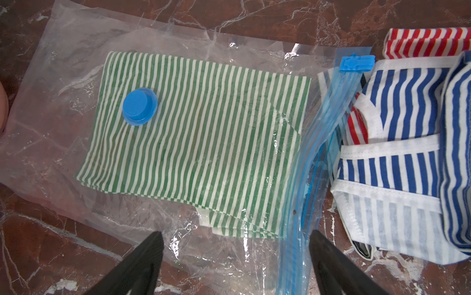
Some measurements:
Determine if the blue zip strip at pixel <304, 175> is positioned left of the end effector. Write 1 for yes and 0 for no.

0

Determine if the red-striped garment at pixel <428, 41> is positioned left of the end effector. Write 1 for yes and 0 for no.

0

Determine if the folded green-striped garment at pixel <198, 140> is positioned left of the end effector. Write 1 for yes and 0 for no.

1

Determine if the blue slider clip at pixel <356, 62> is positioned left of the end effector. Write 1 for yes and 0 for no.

0

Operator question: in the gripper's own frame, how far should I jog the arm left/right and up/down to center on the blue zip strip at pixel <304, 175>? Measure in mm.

Right 85 mm / down 32 mm

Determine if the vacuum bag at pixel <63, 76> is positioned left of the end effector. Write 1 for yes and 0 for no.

1

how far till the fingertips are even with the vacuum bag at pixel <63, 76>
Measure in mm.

About 224 mm

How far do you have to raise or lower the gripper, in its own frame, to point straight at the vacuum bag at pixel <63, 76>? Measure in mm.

Up 61 mm

